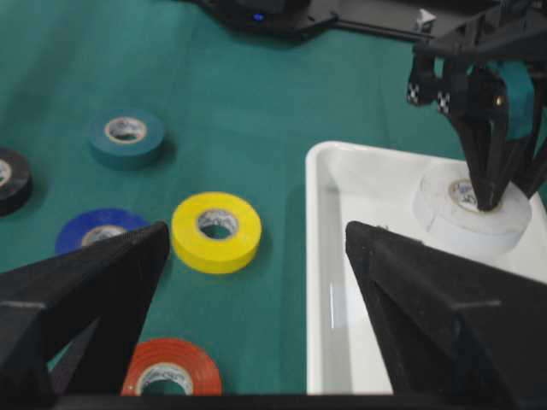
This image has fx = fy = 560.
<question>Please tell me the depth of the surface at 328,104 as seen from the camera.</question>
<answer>~62.0 cm</answer>
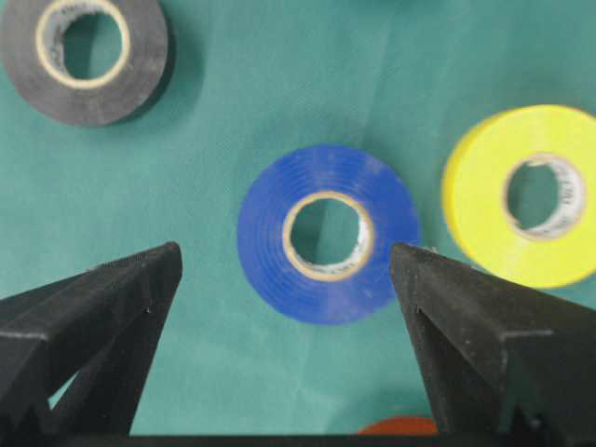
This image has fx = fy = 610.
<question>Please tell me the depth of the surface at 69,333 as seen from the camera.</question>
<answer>~9.2 cm</answer>
